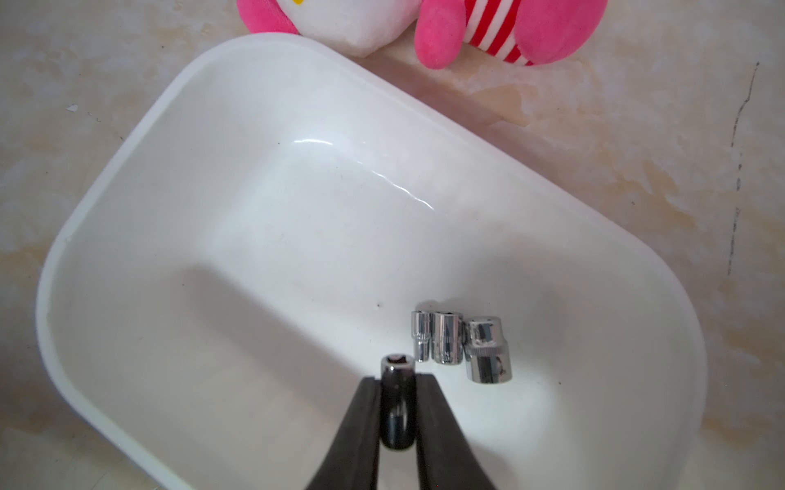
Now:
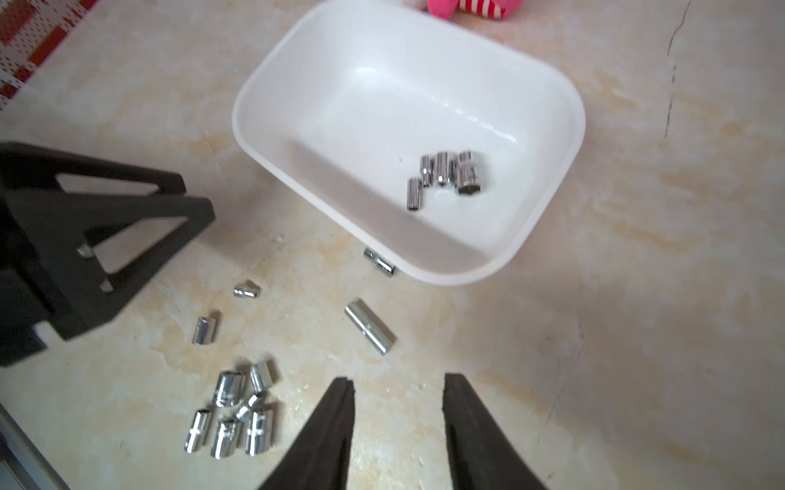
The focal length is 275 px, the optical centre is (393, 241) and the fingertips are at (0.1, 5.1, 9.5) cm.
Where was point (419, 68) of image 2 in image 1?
[407, 164]
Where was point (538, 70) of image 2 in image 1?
[626, 245]
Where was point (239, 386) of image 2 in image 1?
out of view
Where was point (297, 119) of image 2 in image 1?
[199, 229]
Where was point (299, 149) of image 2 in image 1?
[207, 279]
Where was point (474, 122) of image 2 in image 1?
[498, 257]
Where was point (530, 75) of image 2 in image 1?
[612, 248]
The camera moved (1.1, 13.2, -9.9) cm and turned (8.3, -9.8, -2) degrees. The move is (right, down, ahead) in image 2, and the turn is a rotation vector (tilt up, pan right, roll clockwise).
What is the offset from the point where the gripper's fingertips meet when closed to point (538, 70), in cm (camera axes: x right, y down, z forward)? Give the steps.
In image 1: (626, 245)
Lens distortion: small
Corrected for the turn = (626, 245) rotated by (-8.3, 9.8, 2) degrees = (726, 301)
Shift in y = 301 − 70 = 231 px
Pixels from centre = 301 − 241 = 60 px
Depth = (focal length × move down − pixels from centre × move ahead) ÷ shift = (275 × 13.2 − 60 × (-9.9)) ÷ 231 = (3630 − (-594)) ÷ 231 = 4224 ÷ 231 = 18.3 cm
Right of the camera ≈ 9.7 cm
Down from the camera ≈ -10.7 cm
Offset = (right, down, depth) − fingertips = (9.7, -10.7, 18.3) − (0.1, 5.1, 9.5) = (9.6, -15.8, 8.8) cm
Between the fingers? no
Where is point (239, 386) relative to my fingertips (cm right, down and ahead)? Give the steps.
In image 1: out of view, so can't triangulate
Depth by eye ≈ 21.8 cm
Right of the camera ≈ -12.2 cm
Down from the camera ≈ 10.7 cm
Offset = (right, down, depth) − fingertips = (-12.2, 10.7, 21.8) − (0.1, 5.1, 9.5) = (-12.3, 5.6, 12.3) cm
Between the fingers? no
